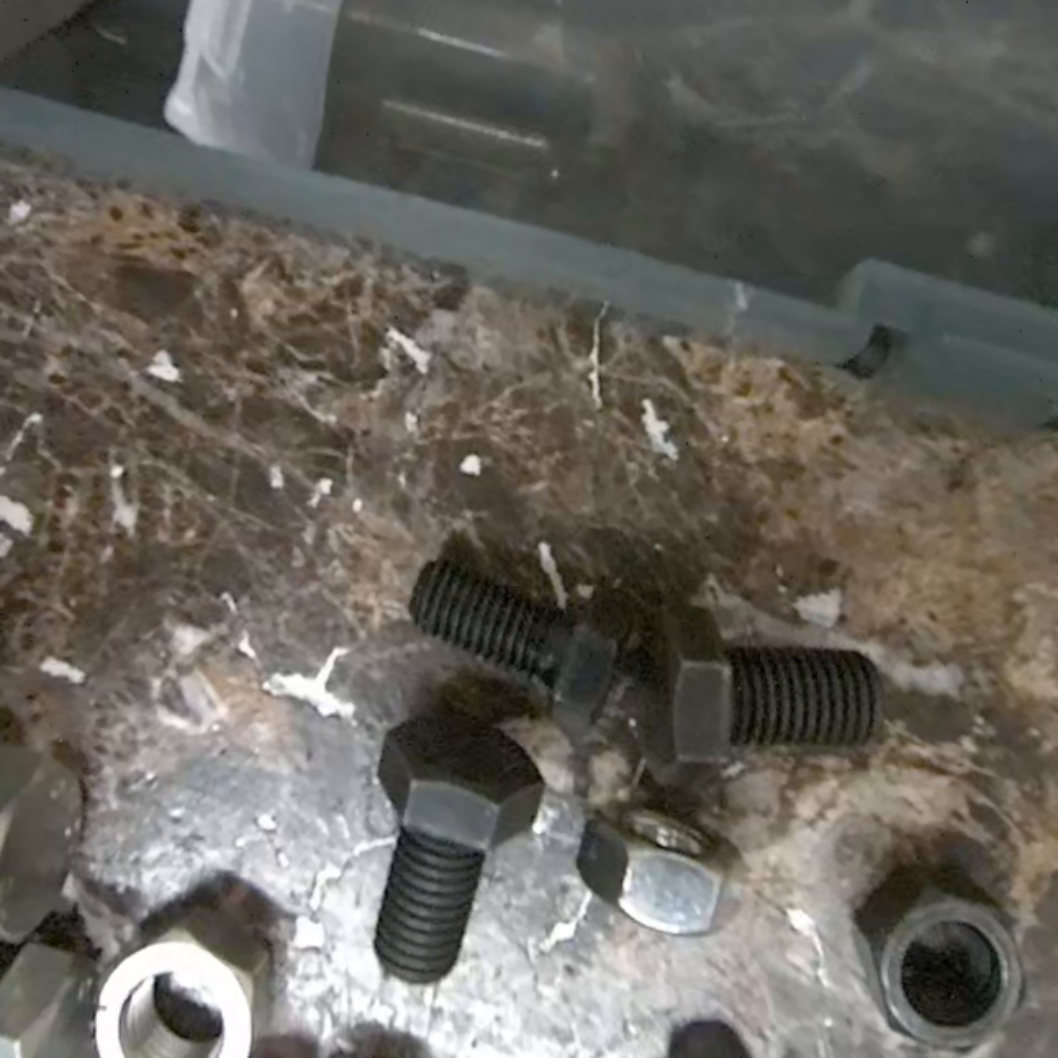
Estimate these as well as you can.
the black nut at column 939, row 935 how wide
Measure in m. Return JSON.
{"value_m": 0.022}
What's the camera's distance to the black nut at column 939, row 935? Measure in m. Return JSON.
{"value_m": 0.166}
